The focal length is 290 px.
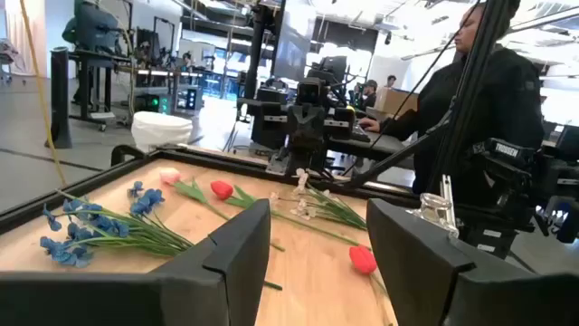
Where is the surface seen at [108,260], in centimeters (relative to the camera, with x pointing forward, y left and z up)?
(36.4, 23.0, -11.8)

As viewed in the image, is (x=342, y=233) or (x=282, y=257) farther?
(x=342, y=233)

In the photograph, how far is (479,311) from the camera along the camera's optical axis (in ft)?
0.171

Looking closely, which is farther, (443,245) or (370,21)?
(370,21)

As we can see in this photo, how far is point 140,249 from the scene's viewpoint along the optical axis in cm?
39.5

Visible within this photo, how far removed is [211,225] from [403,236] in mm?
454

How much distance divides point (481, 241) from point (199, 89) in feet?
14.527

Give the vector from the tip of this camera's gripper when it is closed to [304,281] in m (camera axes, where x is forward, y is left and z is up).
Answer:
(0.291, -0.007, -0.138)

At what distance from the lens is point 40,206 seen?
1.403ft

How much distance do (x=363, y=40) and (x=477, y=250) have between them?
211.52 inches

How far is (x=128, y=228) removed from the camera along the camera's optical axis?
1.245ft

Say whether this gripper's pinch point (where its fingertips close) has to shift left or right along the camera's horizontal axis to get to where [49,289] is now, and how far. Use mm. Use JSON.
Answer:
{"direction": "left", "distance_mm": 39}

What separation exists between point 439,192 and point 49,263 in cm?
78.5

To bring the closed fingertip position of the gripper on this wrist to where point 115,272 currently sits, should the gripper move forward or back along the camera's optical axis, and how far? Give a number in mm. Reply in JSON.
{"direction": "forward", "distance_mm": 239}

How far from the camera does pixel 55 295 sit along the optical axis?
3.4cm

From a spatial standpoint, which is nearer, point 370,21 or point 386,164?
point 386,164

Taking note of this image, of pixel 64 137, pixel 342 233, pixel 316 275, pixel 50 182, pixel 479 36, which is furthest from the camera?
pixel 64 137

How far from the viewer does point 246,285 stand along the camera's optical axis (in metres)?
0.073

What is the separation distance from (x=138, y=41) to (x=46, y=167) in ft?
6.985

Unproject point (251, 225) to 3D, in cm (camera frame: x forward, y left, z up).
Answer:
(8.2, 1.1, -1.6)

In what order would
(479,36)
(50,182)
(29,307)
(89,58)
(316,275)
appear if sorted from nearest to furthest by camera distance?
1. (29,307)
2. (316,275)
3. (479,36)
4. (50,182)
5. (89,58)

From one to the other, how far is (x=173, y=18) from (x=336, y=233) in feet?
15.588

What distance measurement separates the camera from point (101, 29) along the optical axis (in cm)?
360.9

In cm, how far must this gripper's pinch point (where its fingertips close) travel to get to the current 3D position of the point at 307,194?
61.3

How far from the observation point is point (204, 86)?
454.3 centimetres

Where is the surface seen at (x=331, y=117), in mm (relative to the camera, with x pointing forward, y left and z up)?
(594, -80, 99)

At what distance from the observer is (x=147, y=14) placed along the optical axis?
4.052m
